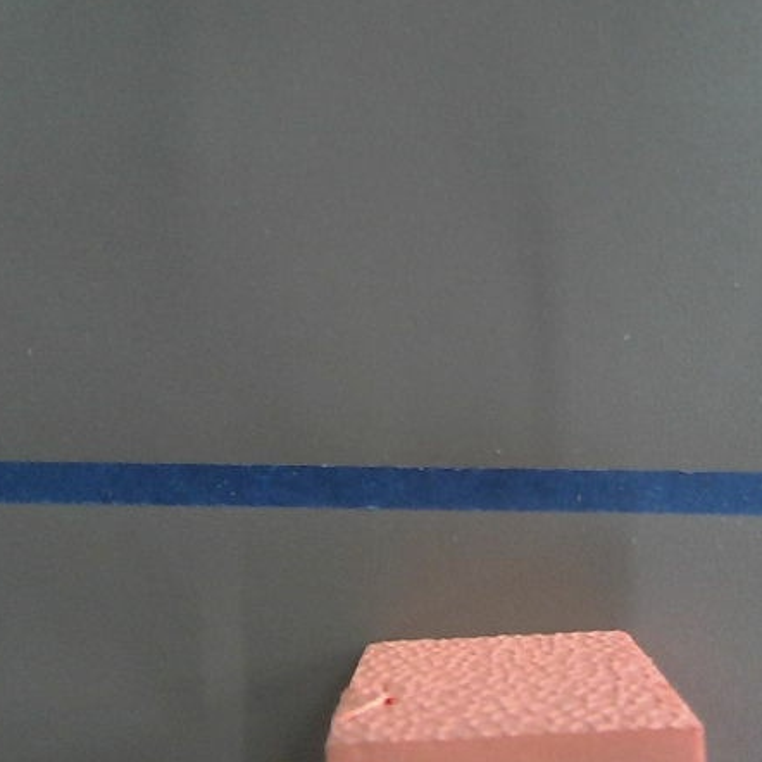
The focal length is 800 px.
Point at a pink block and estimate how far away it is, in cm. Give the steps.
Pixel: (538, 726)
Edge pixels: (331, 725), (700, 725)
Size in the image = 700 - 331 = 369 px
True size ≈ 5.8 cm
Distance = focal length × true size / size in the image = 800 × 5.8 / 369 = 12.6 cm
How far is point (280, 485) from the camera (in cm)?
18.4
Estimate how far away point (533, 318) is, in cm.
18.4
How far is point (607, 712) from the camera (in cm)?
13.0
